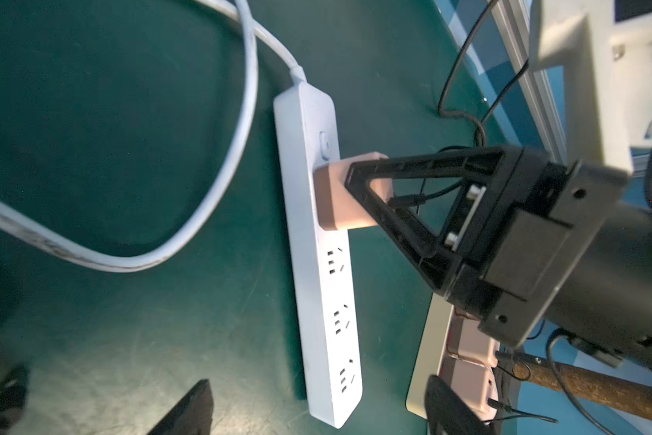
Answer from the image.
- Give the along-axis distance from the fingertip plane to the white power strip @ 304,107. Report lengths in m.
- 0.125 m ahead.
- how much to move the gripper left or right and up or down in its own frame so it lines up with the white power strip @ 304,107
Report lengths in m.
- Move the gripper 0.009 m to the left and 0.079 m up.
